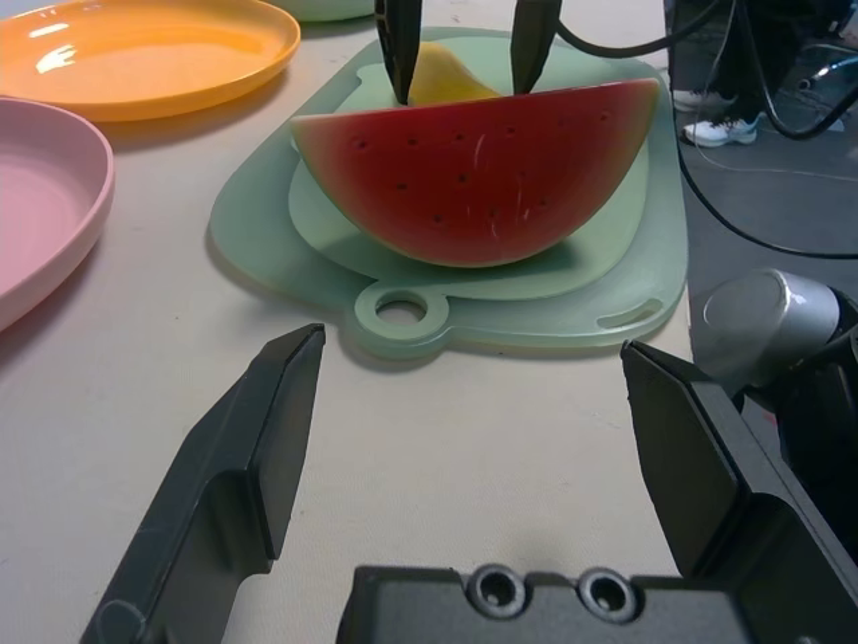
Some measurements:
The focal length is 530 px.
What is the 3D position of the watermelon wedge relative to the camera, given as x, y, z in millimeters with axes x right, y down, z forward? (17, -51, 189)
